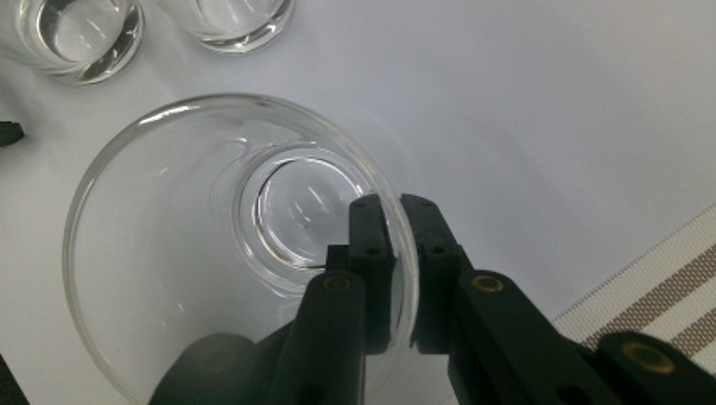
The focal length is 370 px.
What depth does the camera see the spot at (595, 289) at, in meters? I'd estimate 0.179m.
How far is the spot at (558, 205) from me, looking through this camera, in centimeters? 18.3cm.
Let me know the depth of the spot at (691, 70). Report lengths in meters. It's 0.186m away.
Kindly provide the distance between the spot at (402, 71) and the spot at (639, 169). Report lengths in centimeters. approx 12.9cm
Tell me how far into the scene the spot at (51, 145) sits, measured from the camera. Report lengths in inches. Its depth is about 7.8in.
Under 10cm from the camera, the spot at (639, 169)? no
